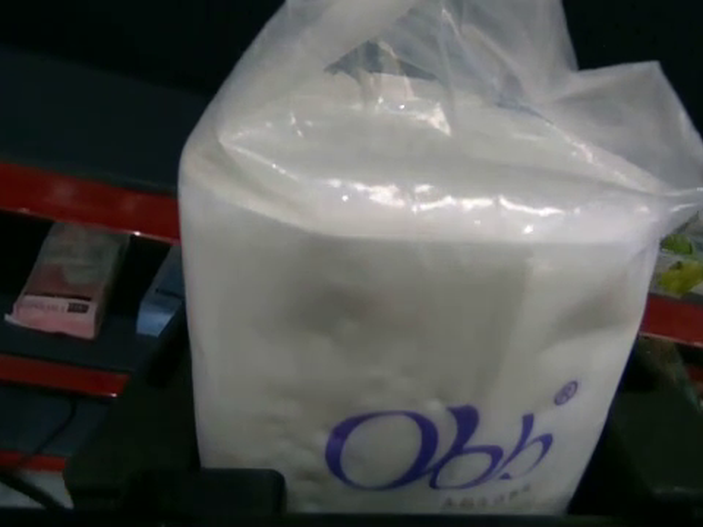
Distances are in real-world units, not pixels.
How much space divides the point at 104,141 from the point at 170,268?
15.31 inches

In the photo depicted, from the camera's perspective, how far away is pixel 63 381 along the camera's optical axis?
0.691 meters

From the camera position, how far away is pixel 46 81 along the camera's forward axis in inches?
16.59

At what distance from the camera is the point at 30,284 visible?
698mm

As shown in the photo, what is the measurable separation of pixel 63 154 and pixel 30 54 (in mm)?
147

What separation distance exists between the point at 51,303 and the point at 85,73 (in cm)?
39.5

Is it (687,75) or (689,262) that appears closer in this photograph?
(689,262)

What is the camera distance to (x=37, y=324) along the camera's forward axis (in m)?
0.685

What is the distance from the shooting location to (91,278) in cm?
72.5

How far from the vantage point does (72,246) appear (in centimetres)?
74.2

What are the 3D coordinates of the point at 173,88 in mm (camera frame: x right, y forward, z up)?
(-173, 457, 170)

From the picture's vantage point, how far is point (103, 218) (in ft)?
1.233

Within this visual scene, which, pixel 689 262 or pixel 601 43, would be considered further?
pixel 601 43

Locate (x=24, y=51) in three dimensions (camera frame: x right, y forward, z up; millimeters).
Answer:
(-309, 439, 200)

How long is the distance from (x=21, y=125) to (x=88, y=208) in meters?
0.095

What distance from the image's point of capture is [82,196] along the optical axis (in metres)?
0.369

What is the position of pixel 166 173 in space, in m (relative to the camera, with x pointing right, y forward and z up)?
(-0.152, 0.387, 0.074)

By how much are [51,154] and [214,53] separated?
20.8 centimetres

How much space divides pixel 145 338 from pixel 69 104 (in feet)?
1.336

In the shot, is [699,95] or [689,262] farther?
[699,95]

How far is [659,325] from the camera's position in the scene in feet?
1.441
